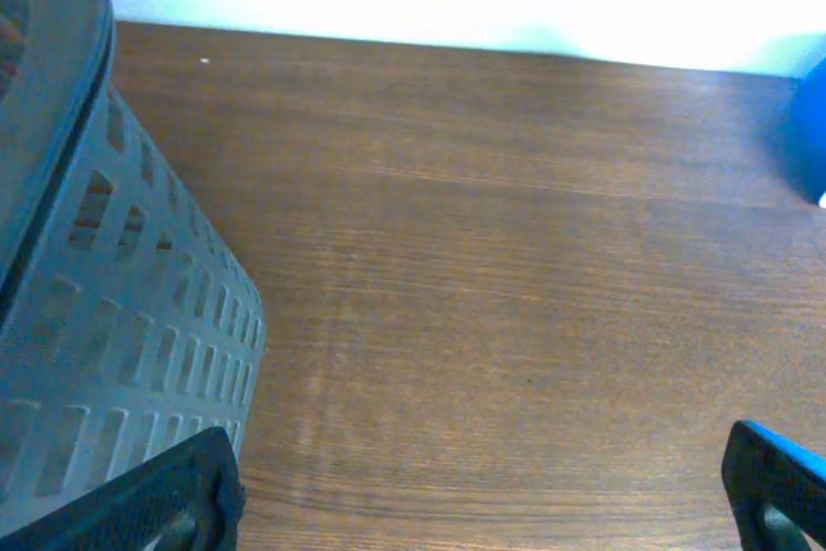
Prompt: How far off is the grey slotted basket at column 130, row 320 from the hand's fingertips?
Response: 171 millimeters

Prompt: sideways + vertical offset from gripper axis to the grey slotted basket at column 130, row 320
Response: 138 millimeters left, 28 millimeters down

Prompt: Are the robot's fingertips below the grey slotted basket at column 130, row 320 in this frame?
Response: yes

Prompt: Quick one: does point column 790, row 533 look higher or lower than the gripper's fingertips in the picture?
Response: lower

